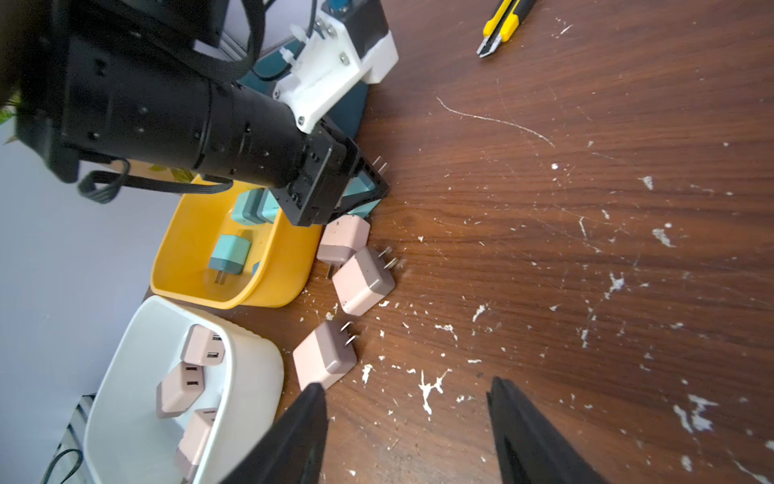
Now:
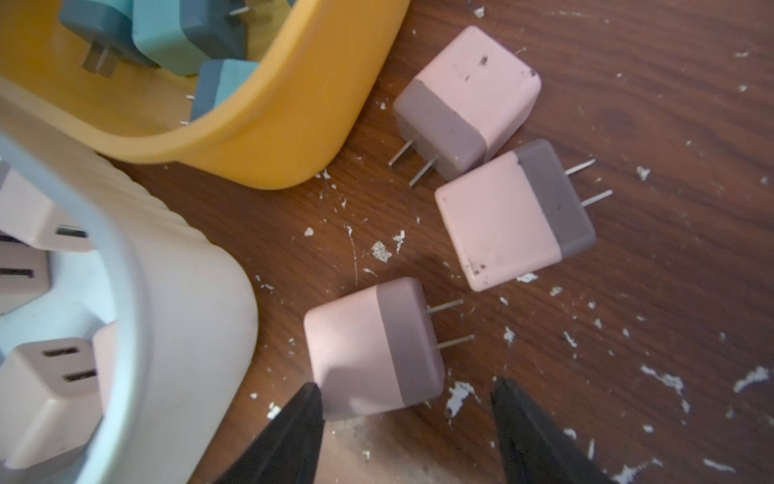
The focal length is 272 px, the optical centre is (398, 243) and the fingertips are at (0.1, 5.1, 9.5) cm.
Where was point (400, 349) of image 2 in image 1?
[324, 353]
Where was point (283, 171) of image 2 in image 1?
[280, 296]
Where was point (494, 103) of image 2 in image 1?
[344, 238]
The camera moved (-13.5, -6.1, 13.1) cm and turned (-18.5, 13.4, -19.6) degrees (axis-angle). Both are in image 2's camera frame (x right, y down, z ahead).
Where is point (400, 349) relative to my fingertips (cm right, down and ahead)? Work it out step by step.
Same point in image 1: (324, 353)
Lens distortion: small
With the camera's turn undone = (324, 353) rotated by (18.5, -13.4, 19.6) degrees = (237, 224)
Parallax in x = 237 - 400 = -163 px
Pixels from centre = 237 - 398 = -161 px
Depth = (focal length · move right - pixels from centre · move ahead) / parallax = (272 · (-13.5) - (-161) · 13.1) / (-163) = (-3672 - (-2109.1)) / (-163) = -1562.9 / (-163) = 9.6 cm
Right of the camera ≈ 0.1 cm
Down from the camera ≈ 3.5 cm
From the fingertips = (right, down, depth) - fingertips = (0.1, 3.5, 9.6) - (0.1, 5.1, 9.5) = (0.0, -1.6, 0.1) cm
Between the fingers? maybe
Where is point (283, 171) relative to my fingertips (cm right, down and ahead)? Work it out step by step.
Same point in image 1: (280, 296)
Lens distortion: small
With the camera's turn undone = (280, 296) rotated by (18.5, -13.4, 19.6) degrees = (195, 148)
Parallax in x = 195 - 283 = -88 px
Pixels from centre = 195 - 398 = -203 px
Depth = (focal length · move right - pixels from centre · move ahead) / parallax = (272 · (-13.5) - (-203) · 13.1) / (-88) = (-3672 - (-2659.3)) / (-88) = -1012.7 / (-88) = 11.5 cm
Right of the camera = (x - centre x) · depth / focal length = (283 - 398) · 11.5 / 272 = -4.9 cm
Down from the camera = (y - centre y) · depth / focal length = (171 - 243) · 11.5 / 272 = -3.0 cm
From the fingertips = (right, down, depth) - fingertips = (-4.9, -3.0, 11.5) - (0.1, 5.1, 9.5) = (-5.0, -8.1, 2.0) cm
Between the fingers? no
